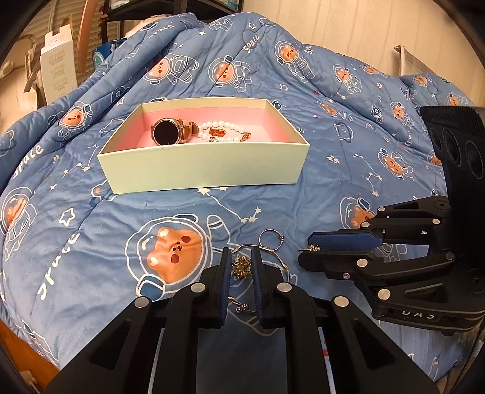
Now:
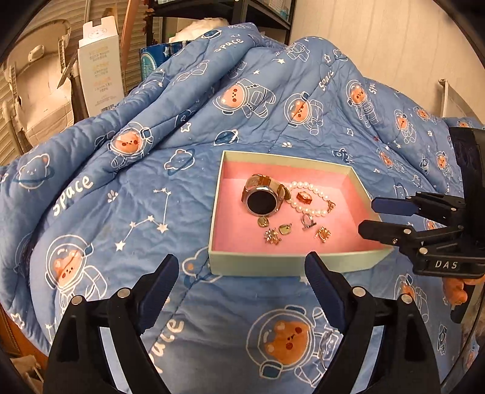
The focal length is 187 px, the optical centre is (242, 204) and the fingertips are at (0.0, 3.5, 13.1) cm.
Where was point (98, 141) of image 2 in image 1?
[50, 119]
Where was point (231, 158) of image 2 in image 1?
[147, 109]
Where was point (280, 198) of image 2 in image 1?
[183, 127]
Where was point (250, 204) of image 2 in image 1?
[156, 137]
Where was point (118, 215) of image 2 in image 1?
[57, 168]
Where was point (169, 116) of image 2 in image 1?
[106, 93]
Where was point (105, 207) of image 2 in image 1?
[50, 165]
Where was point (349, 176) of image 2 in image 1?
[267, 110]
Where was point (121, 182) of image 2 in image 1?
[65, 149]
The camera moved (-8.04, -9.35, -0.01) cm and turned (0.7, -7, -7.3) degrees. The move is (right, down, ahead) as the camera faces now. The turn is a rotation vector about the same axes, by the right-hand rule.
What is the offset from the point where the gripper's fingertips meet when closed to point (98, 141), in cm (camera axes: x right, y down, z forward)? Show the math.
Same point in image 1: (50, 119)
Lens distortion: too large to triangulate
Estimated depth ≈ 20.3 cm
Right of the camera ≈ -21.4 cm
Down from the camera ≈ -9.3 cm
Offset = (right, down, depth) - fingertips = (-21.4, -9.3, 20.3) - (0.0, 3.5, 13.1) = (-21.4, -12.8, 7.2) cm
Between the fingers? no
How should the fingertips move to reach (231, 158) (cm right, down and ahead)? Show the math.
Same point in image 1: (147, 109)
Lens distortion: too large to triangulate
Estimated depth ≈ 24.5 cm
Right of the camera ≈ -1.4 cm
Down from the camera ≈ -6.2 cm
Offset = (right, down, depth) - fingertips = (-1.4, -6.2, 24.5) - (0.0, 3.5, 13.1) = (-1.4, -9.7, 11.4) cm
Between the fingers? no
